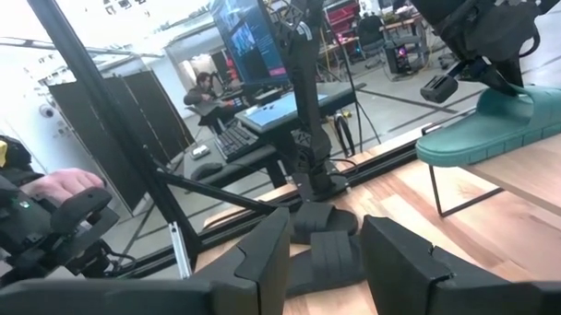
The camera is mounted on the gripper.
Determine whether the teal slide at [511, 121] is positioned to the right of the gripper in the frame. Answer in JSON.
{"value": true}

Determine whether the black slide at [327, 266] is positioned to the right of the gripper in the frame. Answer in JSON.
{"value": true}

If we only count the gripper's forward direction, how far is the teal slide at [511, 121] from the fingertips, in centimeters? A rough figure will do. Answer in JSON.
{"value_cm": 33}

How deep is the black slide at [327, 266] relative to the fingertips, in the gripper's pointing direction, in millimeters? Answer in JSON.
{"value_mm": 305}

